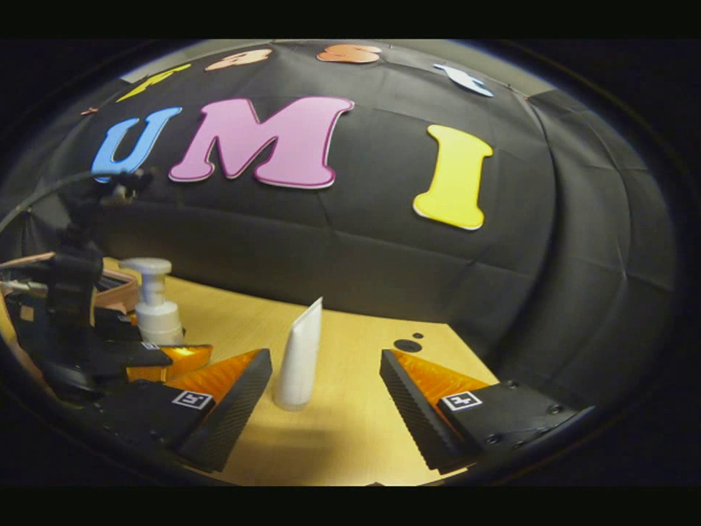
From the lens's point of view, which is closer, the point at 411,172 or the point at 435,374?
the point at 435,374

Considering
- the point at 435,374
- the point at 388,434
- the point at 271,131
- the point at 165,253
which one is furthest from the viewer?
the point at 165,253

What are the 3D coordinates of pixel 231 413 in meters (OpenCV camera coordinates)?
(-0.047, 0.070, 0.059)

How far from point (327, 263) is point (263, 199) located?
19.8 cm

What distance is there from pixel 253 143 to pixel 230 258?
29.3cm

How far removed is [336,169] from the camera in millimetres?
383

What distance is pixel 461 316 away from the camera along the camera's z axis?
0.537 metres

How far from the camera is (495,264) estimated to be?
0.472 metres

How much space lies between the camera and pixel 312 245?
1.432ft

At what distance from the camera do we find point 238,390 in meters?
0.076

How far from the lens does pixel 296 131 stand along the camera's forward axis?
13.54 inches

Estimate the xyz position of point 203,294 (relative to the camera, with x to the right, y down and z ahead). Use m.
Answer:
(-0.352, 0.081, 0.439)

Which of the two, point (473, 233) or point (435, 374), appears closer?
point (435, 374)

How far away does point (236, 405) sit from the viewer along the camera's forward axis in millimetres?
66

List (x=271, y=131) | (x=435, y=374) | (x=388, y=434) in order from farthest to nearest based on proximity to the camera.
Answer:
(x=271, y=131) → (x=388, y=434) → (x=435, y=374)

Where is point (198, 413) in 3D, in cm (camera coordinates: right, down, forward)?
(-5.3, 6.1, 4.4)

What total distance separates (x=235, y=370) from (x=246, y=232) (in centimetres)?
38.2

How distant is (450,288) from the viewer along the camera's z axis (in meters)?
0.493

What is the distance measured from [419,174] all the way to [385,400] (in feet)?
1.469

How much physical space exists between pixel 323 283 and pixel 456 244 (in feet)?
1.033

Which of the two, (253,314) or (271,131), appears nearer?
(271,131)

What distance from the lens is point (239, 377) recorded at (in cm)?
8.8

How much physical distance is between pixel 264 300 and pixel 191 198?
33.3 cm
